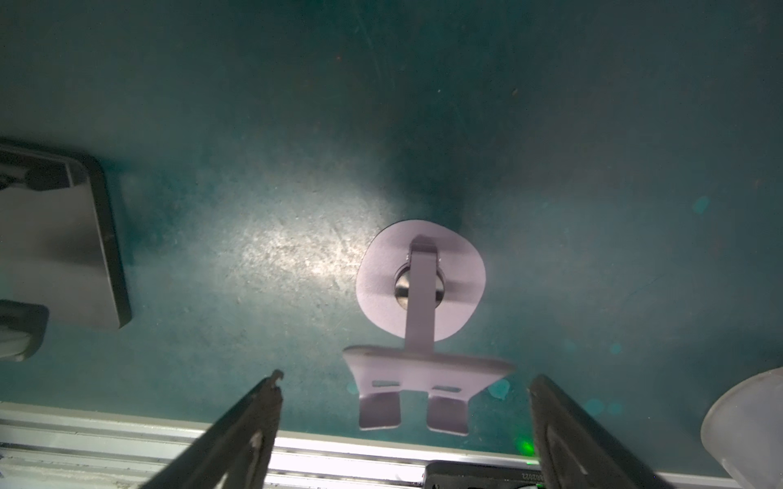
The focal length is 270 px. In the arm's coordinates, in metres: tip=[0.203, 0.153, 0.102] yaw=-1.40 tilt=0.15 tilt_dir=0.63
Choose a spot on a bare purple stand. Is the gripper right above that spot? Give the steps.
Bare purple stand: pixel (381, 296)
Where the gripper would land: (409, 301)
Error right in the picture ≈ -0.020 m
Error up in the picture ≈ -0.019 m
Picture right, in the arm's axes = (cos(yaw), sin(yaw)) = (cos(-1.40), sin(-1.40)) = (0.170, -0.985)
Picture up, in the arm's axes = (-sin(yaw), cos(yaw)) = (0.985, 0.170)
Move = error right × picture right + error up × picture up = -0.020 × (0.170, -0.985) + (-0.019) × (0.985, 0.170) = (-0.022, 0.016) m
New position = tip + move = (0.203, 0.153) + (-0.022, 0.016) = (0.181, 0.169) m
Length of the move = √((-0.022)² + 0.016²) = 0.027 m
Lined up (within 0.02 m)? 0.027 ≥ 0.02, so no
